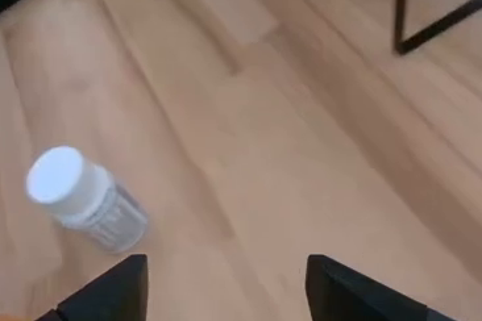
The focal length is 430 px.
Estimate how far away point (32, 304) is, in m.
0.36
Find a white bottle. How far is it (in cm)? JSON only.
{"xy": [70, 183], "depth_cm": 27.6}
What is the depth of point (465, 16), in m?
0.33
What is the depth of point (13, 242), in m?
0.40
